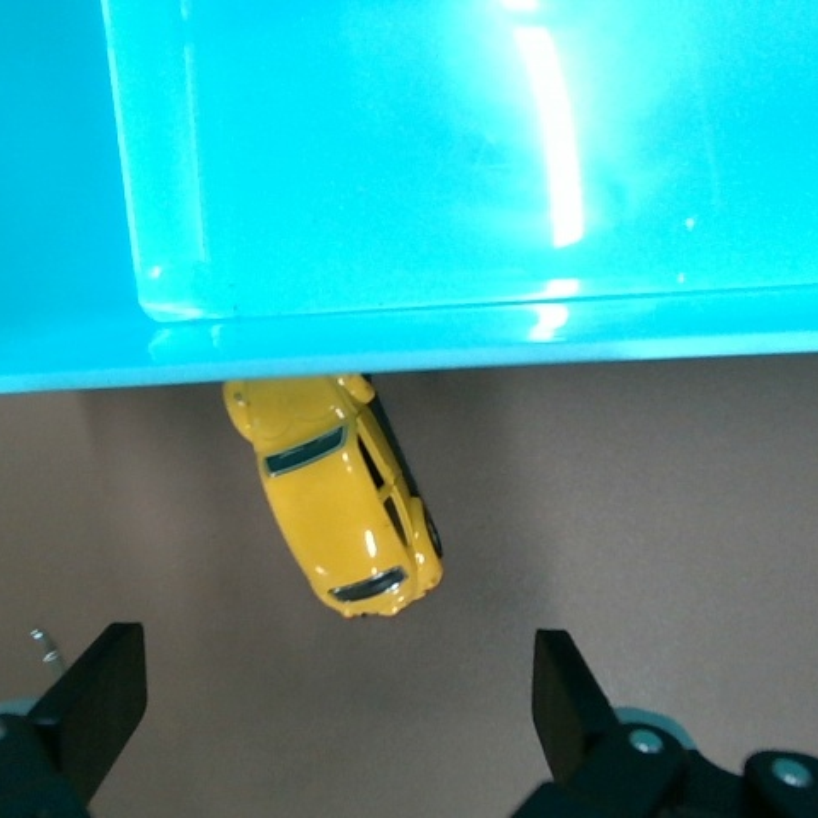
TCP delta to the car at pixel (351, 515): right by 0.1 cm, up by 2.6 cm, forward by 5.0 cm
